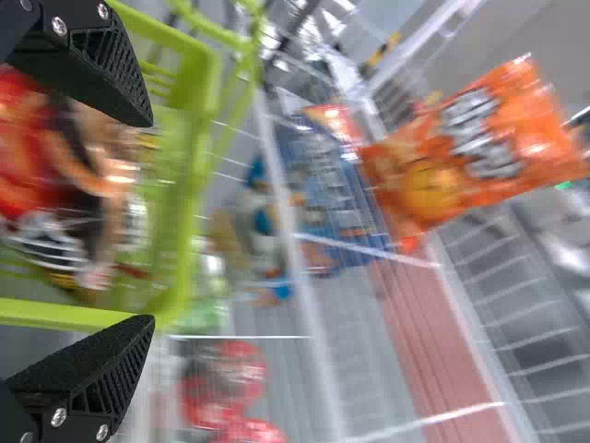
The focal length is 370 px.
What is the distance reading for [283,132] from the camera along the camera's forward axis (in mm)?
558

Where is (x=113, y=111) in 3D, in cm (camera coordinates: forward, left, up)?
(14.9, 7.6, 4.5)

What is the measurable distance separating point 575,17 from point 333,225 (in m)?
1.871

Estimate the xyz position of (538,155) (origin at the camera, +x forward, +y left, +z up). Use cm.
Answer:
(36.8, -24.5, 6.5)

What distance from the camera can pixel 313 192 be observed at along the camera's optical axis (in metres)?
0.519

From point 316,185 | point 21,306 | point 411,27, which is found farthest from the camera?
point 411,27

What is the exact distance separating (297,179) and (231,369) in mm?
322

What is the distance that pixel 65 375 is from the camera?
0.104m

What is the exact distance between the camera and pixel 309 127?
0.552 m

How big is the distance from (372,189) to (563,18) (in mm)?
1794

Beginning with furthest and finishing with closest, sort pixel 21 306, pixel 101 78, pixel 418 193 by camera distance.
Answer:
pixel 418 193 → pixel 21 306 → pixel 101 78

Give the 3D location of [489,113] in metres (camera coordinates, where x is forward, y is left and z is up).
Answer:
(0.396, -0.209, 0.117)

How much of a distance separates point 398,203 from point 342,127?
0.192 meters

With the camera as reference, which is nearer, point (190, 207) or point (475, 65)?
point (190, 207)

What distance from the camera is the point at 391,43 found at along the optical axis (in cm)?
225.2

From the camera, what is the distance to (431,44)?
5.963 feet

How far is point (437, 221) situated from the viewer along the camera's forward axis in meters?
0.418

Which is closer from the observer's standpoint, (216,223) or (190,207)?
(190,207)

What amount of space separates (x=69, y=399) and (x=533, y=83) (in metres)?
0.484

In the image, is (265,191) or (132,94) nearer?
(132,94)

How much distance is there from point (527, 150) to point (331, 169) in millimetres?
243

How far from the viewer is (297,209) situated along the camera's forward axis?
521 mm

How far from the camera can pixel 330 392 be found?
0.246 metres
